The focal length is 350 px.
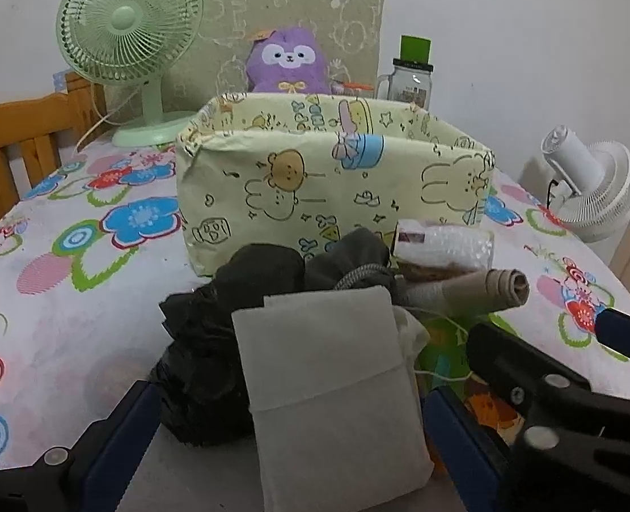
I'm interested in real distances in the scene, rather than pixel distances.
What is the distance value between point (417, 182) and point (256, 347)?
0.138 meters

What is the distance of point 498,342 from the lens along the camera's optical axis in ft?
0.331

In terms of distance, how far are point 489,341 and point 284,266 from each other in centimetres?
9.3

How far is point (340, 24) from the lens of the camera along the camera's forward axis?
0.576 meters

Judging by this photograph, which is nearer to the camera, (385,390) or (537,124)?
(385,390)

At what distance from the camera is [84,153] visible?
474mm

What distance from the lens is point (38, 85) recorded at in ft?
1.671

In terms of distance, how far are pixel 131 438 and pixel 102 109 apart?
721 millimetres

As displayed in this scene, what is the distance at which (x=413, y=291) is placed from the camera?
0.175 meters

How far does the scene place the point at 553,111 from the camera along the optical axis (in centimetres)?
70.6

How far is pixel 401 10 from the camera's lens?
1.855 feet

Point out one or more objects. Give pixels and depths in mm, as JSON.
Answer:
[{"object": "green desk fan", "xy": [129, 34], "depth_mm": 350}, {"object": "yellow-green cartoon-print fabric box", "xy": [333, 187], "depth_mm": 195}, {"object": "rolled beige cloth", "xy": [475, 289], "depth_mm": 144}, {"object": "flat grey folded cloth", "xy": [333, 414], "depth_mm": 114}, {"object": "purple plush toy", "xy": [288, 62], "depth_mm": 523}]

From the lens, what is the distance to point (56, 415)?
0.422 feet

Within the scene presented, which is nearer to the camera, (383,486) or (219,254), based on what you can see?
(383,486)

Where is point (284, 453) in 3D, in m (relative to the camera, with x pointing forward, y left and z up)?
(0.105, 0.010, -0.067)

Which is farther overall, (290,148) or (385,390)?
(290,148)

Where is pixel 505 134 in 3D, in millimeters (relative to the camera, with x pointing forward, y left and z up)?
(740, -475, 309)

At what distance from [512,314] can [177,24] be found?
0.513 m
